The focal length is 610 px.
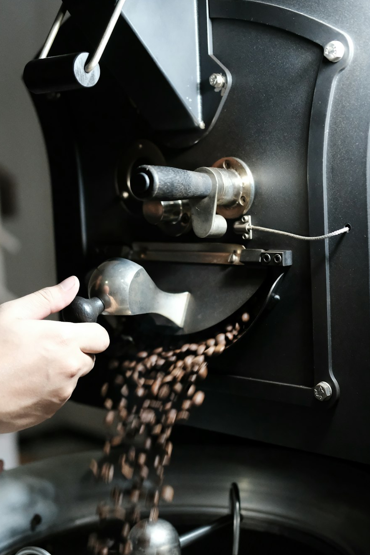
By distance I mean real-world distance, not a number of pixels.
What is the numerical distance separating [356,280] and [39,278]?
29.3 inches

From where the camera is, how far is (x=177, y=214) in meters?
0.94

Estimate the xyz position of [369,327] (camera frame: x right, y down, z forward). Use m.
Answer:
(0.24, 0.06, 0.78)

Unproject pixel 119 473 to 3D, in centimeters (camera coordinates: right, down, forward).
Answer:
(-12, 36, 112)

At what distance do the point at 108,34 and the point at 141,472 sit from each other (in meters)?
0.70

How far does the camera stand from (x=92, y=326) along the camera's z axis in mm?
756

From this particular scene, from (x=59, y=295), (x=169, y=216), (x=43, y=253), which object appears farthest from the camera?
(x=43, y=253)

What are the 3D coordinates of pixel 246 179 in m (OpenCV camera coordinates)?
(0.09, -0.14, 0.87)

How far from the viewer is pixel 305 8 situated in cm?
81

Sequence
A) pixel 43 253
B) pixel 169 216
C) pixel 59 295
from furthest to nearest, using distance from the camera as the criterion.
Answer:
pixel 43 253 > pixel 169 216 > pixel 59 295

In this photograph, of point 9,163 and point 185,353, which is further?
point 9,163

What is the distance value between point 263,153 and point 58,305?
0.36m

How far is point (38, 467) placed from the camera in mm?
1100

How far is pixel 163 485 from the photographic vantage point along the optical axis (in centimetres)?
108

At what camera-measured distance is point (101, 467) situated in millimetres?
1125

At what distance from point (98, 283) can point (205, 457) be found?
48 centimetres

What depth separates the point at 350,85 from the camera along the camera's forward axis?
2.52ft

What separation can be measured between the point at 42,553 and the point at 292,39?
0.73 meters

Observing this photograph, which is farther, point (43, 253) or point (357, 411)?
point (43, 253)

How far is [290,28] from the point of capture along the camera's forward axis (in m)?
0.81

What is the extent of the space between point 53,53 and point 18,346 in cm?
58

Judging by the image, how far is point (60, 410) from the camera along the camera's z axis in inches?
53.1

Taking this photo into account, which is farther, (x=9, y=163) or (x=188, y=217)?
(x=9, y=163)
